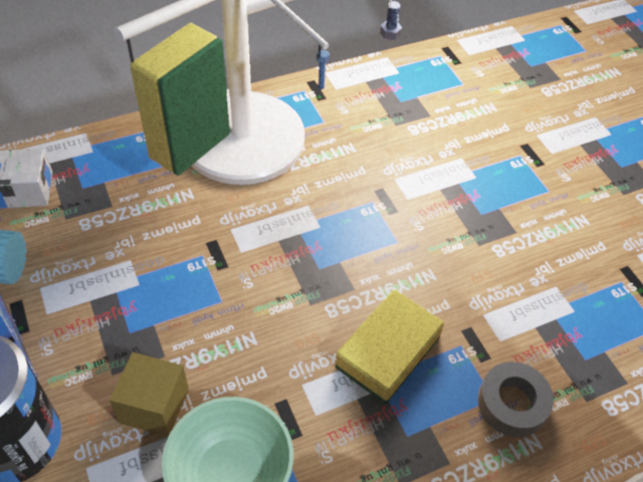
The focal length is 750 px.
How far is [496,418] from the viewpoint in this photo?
610 mm

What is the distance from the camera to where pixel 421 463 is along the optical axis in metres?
0.60

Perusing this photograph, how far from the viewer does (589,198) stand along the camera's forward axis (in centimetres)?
78.5

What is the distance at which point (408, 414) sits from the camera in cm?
63.0

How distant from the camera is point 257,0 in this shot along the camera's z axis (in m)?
0.68

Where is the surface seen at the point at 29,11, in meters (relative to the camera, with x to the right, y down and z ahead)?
(-0.835, -0.658, 2.170)

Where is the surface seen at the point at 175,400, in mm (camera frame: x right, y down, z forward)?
(-116, 127, 603)

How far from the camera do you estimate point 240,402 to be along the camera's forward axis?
1.965 feet

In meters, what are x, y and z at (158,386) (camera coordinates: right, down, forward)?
(-0.127, 0.113, 0.591)

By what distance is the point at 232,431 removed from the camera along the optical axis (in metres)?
0.61

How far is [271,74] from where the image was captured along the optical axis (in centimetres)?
204.8

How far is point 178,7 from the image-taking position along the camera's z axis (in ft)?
2.01
